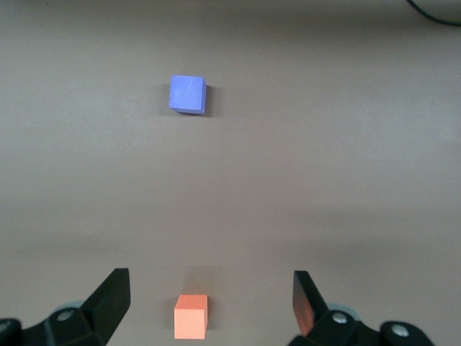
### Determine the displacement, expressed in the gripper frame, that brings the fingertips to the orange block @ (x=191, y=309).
Left: 2.7 inches, down: 10.0 inches, forward: 14.3 inches.

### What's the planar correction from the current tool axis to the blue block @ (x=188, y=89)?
Left: 2.6 inches, up: 6.8 inches.

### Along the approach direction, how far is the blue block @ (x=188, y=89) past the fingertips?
~14.6 inches.

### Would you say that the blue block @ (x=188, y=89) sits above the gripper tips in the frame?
Yes.

